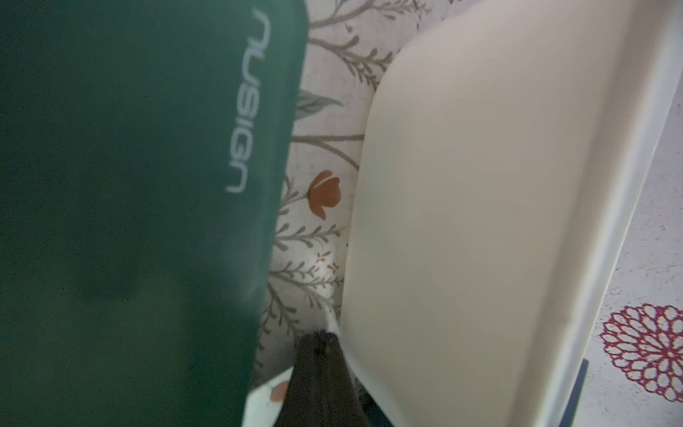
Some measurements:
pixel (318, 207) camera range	85 millimeters
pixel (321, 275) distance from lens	92 millimeters
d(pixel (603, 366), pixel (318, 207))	842 millimeters
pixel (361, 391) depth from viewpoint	124 millimeters
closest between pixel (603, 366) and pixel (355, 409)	pixel (355, 409)
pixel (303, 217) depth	82 millimeters
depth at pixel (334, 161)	84 millimeters
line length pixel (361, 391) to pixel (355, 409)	70 millimeters
